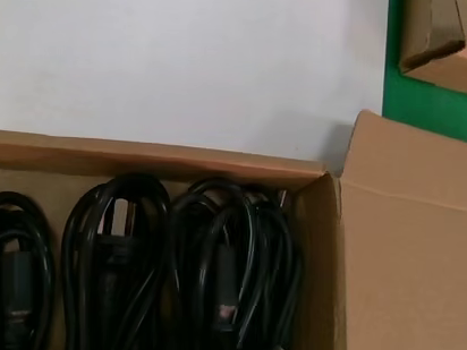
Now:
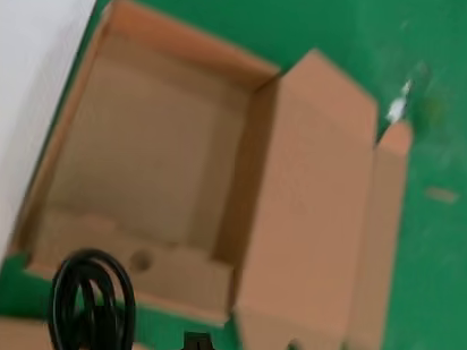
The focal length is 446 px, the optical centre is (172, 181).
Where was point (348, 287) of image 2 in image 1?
out of view
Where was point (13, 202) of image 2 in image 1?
[376, 14]
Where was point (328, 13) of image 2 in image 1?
out of view
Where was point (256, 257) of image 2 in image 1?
out of view
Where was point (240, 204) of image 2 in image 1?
out of view
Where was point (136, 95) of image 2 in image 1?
out of view
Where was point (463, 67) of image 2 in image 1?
out of view
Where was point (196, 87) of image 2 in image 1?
out of view
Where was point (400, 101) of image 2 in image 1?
out of view
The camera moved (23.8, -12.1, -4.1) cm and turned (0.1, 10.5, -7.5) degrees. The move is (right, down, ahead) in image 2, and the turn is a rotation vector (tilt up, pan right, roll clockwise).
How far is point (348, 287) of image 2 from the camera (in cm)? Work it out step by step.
In image 1: out of view, so can't triangulate
Depth ≈ 49.2 cm
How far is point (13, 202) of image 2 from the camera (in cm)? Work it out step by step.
In image 1: (376, 14)
Lens distortion: small
Corrected for the turn = (376, 14) rotated by (-0.1, -10.5, 7.5) degrees = (302, 47)
Disparity in x = 302 − 13 = 289 px
Pixels from centre = 302 − 172 = 130 px
Depth = (focal length × move right − pixels from centre × move ahead) / disparity = (446 × 23.8 − 130 × (-4.1)) / 289 = (10614.8 − (-533)) / 289 = 11147.8 / 289 = 38.6 cm
